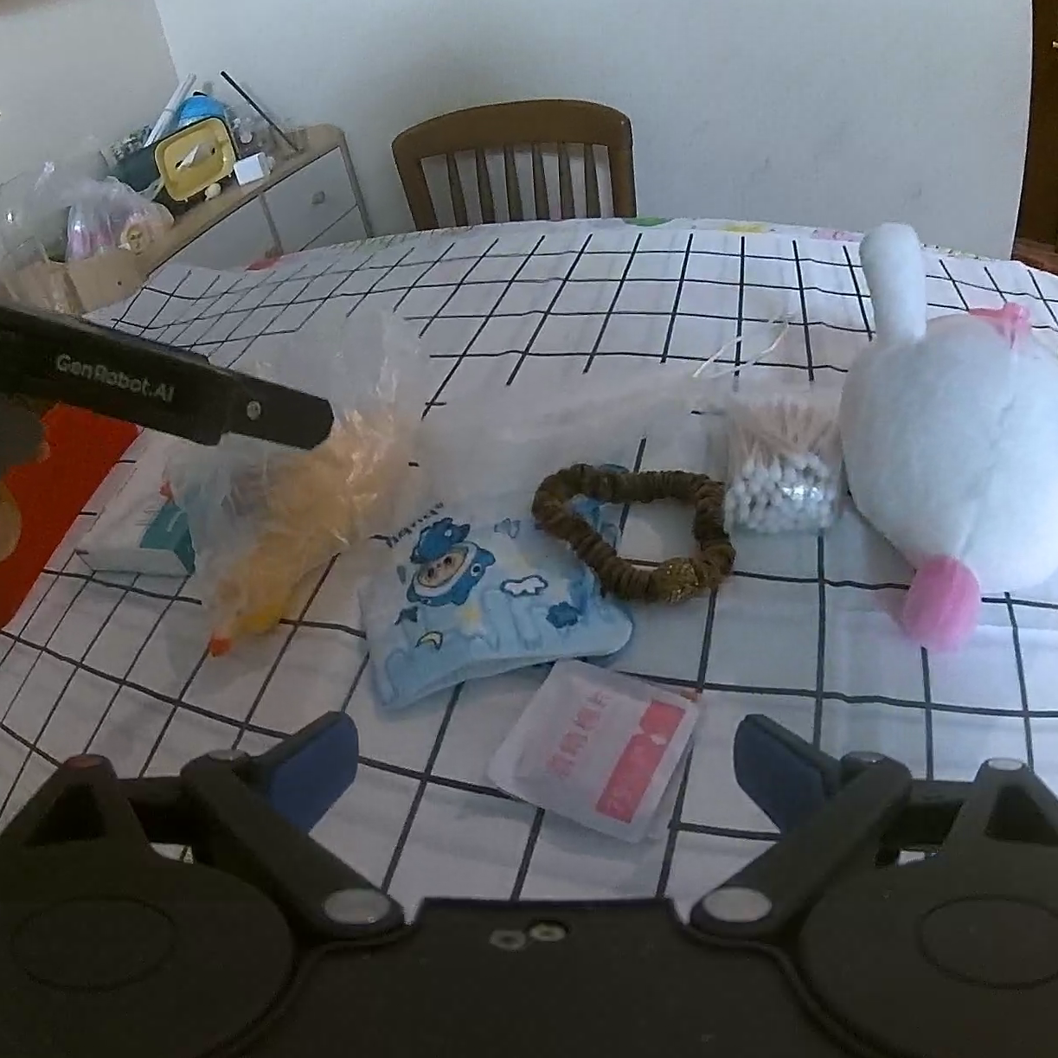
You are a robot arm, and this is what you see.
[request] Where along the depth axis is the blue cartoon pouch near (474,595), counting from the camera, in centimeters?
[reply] Measured from the camera, the blue cartoon pouch near (474,595) is 22.4 centimeters away.
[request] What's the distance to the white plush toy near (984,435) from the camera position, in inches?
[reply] The distance between the lens and the white plush toy near (984,435) is 6.3 inches.
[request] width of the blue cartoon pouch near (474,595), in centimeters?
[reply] The true width of the blue cartoon pouch near (474,595) is 8.4 centimeters.
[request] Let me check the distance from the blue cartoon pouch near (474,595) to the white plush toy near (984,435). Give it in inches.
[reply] Straight-line distance, the blue cartoon pouch near (474,595) to the white plush toy near (984,435): 7.0 inches.
